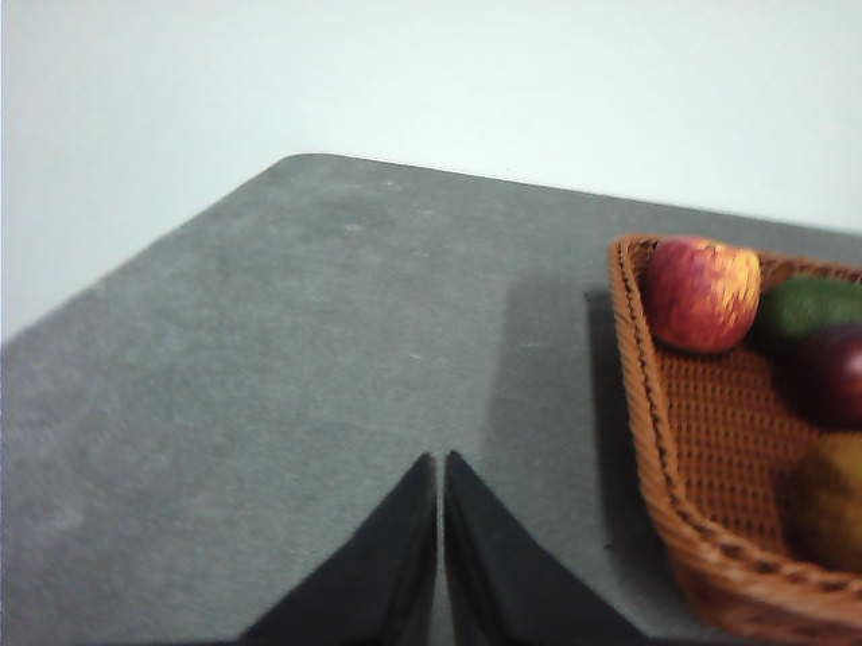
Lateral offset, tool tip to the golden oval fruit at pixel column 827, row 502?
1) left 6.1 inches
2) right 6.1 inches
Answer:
2) right 6.1 inches
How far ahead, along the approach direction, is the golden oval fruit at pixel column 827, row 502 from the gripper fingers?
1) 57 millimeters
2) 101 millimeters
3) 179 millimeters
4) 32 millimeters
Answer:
2) 101 millimeters
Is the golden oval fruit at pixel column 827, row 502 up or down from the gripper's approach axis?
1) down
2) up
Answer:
1) down
